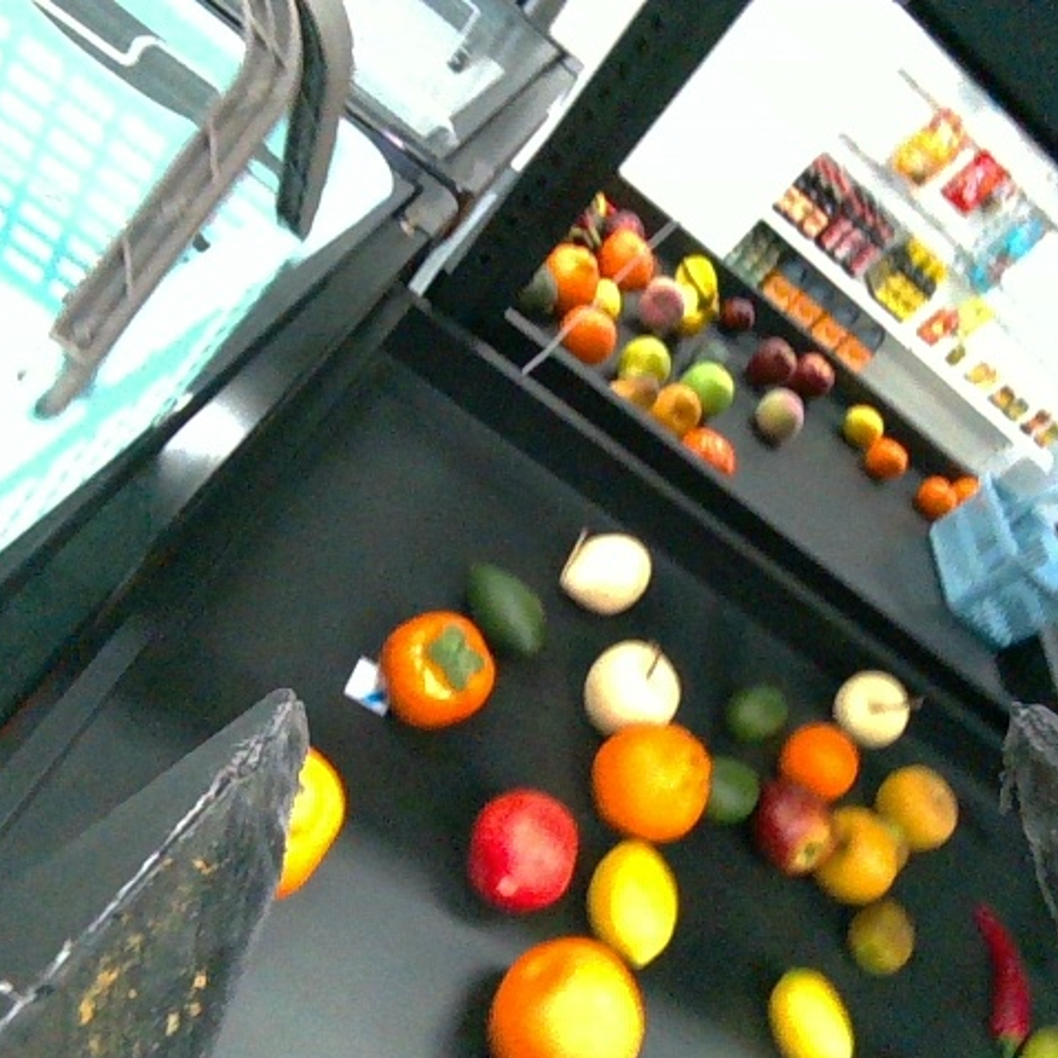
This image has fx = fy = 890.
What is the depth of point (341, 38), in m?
0.240
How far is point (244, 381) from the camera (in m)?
0.558
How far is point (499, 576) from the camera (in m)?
0.776
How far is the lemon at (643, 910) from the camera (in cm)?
63.7
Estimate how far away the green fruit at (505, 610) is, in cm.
78.1
